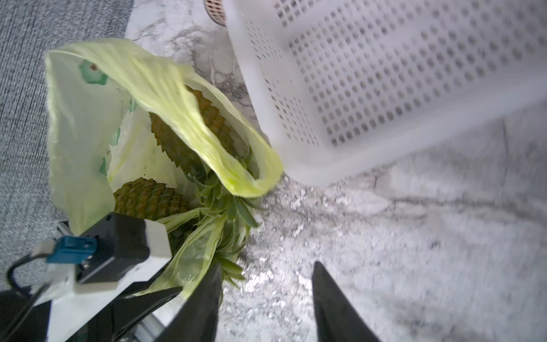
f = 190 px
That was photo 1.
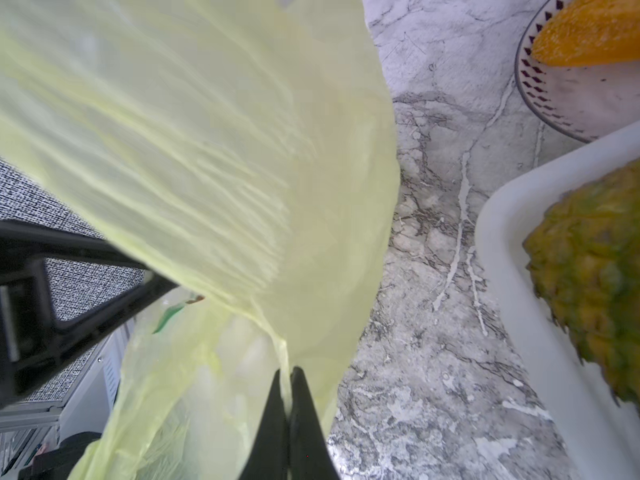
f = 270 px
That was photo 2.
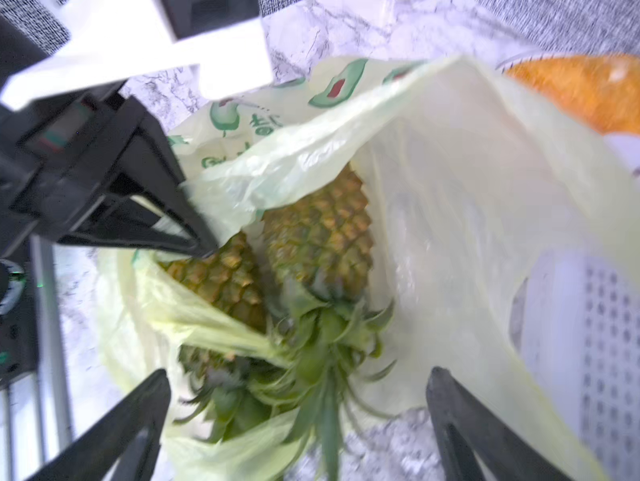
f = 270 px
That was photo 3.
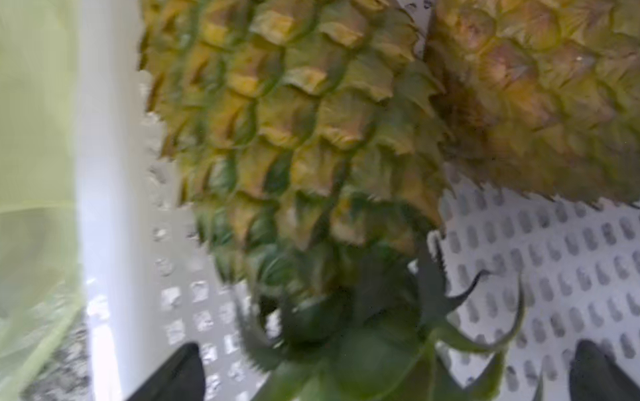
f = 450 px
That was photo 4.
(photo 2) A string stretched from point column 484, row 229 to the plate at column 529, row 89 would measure 17.6 centimetres.
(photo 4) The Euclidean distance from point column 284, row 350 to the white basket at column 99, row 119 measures 10.1 centimetres.
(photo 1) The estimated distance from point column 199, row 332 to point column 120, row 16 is 81.1 centimetres.
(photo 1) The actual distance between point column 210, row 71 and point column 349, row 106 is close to 26.6 centimetres.
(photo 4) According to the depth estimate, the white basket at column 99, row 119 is 16.6 centimetres from the camera.
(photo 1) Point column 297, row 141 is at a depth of 19.1 centimetres.
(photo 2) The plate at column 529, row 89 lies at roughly 26.3 centimetres from the camera.
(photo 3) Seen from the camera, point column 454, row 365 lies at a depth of 25.8 centimetres.
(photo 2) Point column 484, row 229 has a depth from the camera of 17.3 centimetres.
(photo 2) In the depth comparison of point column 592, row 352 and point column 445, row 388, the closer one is point column 592, row 352.
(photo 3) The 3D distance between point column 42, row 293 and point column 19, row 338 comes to 4.9 centimetres.
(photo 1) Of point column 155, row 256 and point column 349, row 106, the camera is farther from point column 349, row 106.
